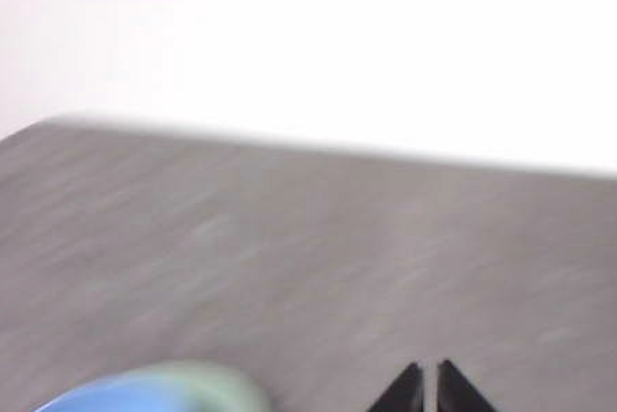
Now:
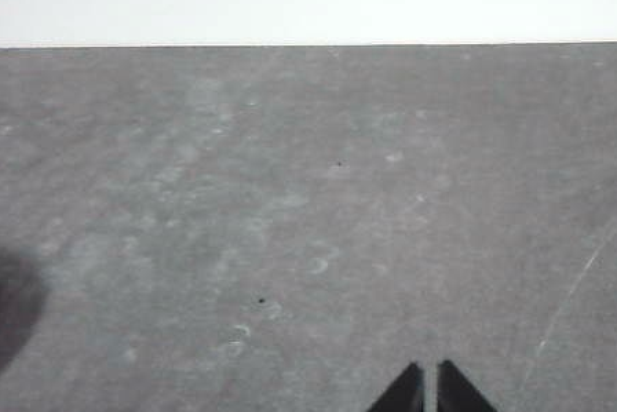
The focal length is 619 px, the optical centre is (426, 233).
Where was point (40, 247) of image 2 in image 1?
[293, 398]
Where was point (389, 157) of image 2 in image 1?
[556, 334]
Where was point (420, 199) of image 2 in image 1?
[581, 394]
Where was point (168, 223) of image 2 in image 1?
[382, 388]
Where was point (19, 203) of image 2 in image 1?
[274, 344]
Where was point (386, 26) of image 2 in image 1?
[561, 158]
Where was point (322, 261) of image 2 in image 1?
out of view
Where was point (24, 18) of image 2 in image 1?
[261, 123]
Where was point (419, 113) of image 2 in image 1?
[585, 277]
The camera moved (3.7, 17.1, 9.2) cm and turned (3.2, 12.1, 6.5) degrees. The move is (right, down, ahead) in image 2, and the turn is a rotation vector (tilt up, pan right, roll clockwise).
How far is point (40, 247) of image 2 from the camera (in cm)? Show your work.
Same point in image 1: (293, 398)
Lens distortion: small
Corrected for the turn = (293, 398) rotated by (-3.2, -12.1, -6.5) degrees = (168, 472)
Disparity in y = 472 − 247 = 225 px
Pixels from centre = 472 − 233 = 239 px
Depth = (focal length × move down − pixels from centre × move ahead) / disparity = (619 × 17.1 − 239 × 9.2) / 225 = (10584.9 − 2198.8) / 225 = 8386.1 / 225 = 37.3 cm
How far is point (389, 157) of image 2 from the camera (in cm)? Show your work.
Same point in image 1: (556, 334)
Lens distortion: small
Corrected for the turn = (556, 334) rotated by (-3.2, -12.1, -6.5) degrees = (437, 359)
Disparity in y = 359 − 157 = 202 px
Pixels from centre = 359 − 233 = 126 px
Depth = (focal length × move down − pixels from centre × move ahead) / disparity = (619 × 17.1 − 126 × 9.2) / 202 = (10584.9 − 1159.2) / 202 = 9425.7 / 202 = 46.7 cm
